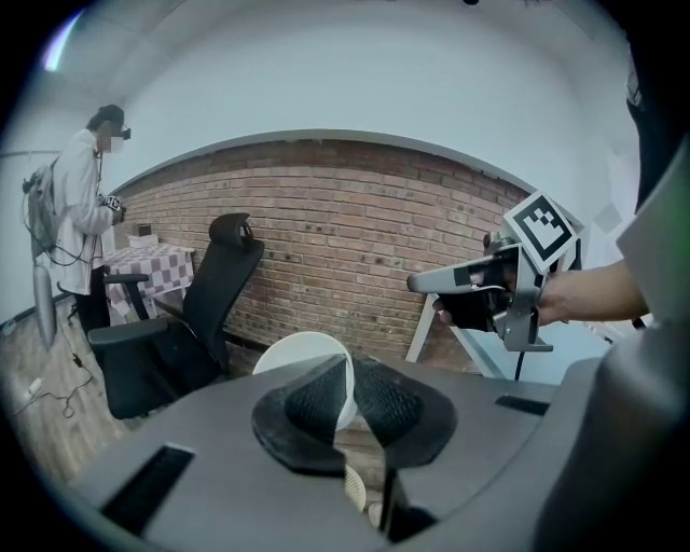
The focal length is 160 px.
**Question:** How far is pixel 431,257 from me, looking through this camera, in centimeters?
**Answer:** 81.5 cm from the camera.

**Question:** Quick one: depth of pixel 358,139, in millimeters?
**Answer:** Looks like 644 mm.

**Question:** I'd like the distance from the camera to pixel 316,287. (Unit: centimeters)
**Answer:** 92.6 cm from the camera.

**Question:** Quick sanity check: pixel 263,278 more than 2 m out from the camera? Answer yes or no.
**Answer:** no

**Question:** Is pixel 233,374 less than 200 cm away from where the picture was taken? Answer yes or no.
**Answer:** yes

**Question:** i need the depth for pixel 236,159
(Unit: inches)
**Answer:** Approximately 30.1 in.

